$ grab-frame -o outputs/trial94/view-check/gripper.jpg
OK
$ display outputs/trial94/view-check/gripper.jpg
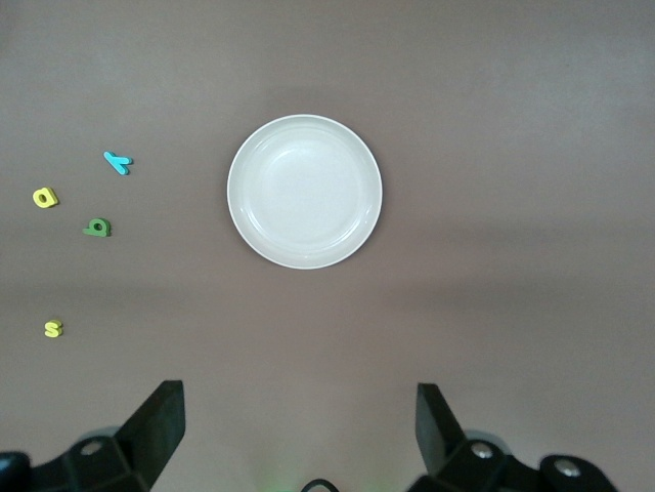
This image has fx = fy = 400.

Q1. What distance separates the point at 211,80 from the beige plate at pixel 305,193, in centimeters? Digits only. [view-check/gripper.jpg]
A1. 18

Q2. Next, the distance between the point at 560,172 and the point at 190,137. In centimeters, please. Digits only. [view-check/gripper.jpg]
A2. 49

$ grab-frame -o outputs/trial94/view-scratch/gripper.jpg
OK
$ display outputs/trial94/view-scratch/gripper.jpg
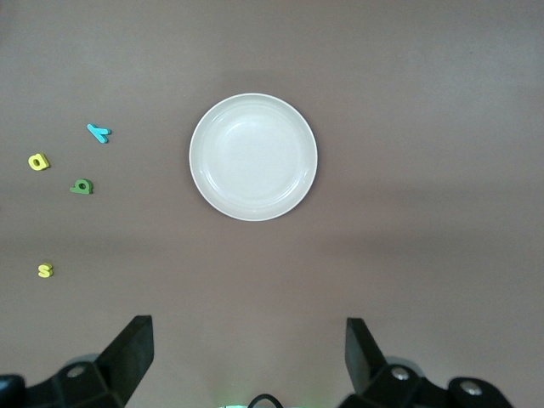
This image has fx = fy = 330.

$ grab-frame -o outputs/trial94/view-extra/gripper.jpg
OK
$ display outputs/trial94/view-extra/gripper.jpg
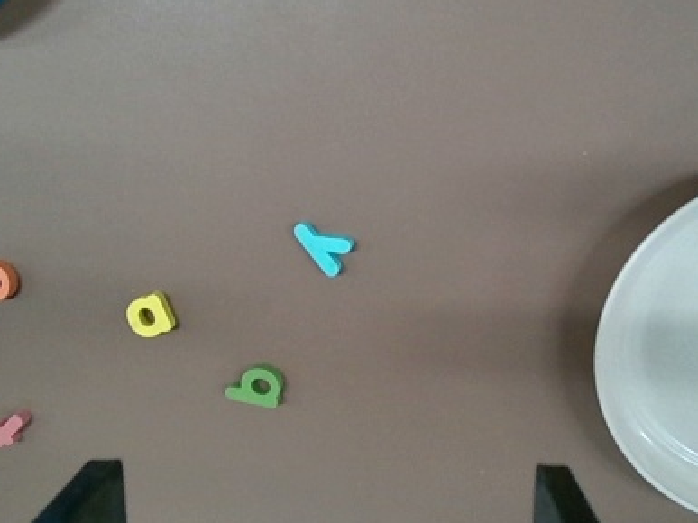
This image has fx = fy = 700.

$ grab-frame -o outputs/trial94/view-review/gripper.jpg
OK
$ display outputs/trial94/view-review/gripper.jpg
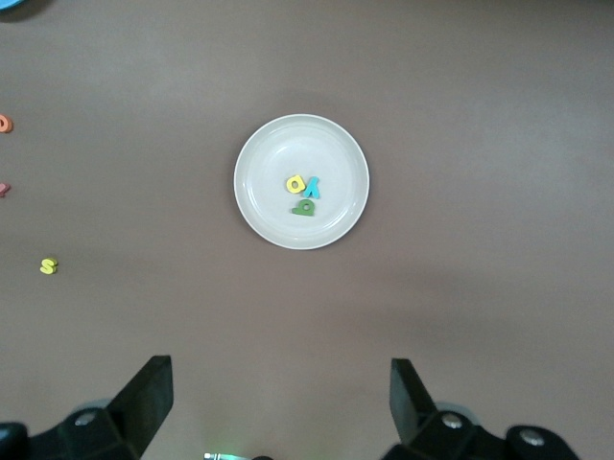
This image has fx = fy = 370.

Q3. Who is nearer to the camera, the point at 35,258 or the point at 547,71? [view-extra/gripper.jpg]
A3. point at 547,71

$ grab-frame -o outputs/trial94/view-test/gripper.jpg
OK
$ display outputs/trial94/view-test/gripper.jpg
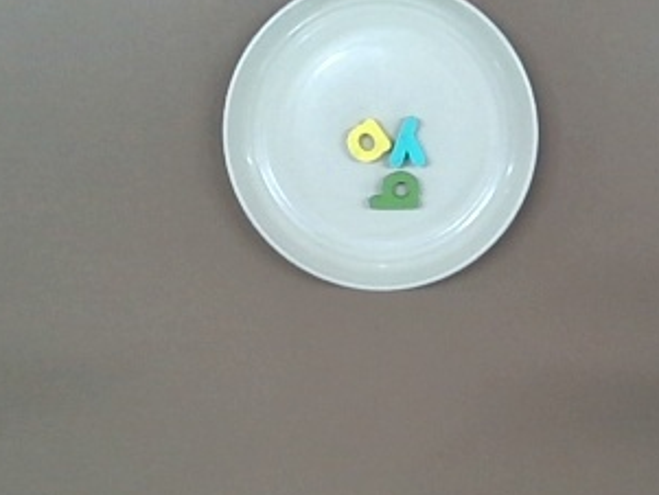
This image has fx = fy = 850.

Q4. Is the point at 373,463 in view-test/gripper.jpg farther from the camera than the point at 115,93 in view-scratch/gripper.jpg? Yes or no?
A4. yes

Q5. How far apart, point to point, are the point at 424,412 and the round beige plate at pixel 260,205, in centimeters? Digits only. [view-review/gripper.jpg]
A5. 48

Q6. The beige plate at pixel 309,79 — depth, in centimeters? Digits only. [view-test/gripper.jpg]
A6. 55

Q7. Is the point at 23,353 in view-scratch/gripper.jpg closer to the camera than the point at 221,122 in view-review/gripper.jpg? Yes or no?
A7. no

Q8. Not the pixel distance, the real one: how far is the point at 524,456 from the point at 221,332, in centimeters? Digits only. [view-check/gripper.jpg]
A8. 52

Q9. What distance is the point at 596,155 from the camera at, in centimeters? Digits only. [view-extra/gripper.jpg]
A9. 36

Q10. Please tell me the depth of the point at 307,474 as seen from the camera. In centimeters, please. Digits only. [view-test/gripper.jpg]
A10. 61

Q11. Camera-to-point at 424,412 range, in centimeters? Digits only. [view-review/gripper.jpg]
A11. 11

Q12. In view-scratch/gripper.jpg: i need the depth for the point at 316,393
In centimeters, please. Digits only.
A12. 65

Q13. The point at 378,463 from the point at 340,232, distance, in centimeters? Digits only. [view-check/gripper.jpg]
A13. 39

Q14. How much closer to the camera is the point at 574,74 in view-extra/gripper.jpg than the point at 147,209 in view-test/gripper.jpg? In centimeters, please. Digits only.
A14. 24

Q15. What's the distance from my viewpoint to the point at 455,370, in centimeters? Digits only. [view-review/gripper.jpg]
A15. 63

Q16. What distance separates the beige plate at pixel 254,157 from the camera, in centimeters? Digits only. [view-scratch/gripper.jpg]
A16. 53

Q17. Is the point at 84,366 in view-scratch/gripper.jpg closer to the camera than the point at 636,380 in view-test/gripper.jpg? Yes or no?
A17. yes

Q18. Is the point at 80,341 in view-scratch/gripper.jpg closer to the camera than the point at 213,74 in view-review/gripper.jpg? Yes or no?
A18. no

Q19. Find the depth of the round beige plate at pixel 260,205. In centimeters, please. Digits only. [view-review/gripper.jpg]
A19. 57

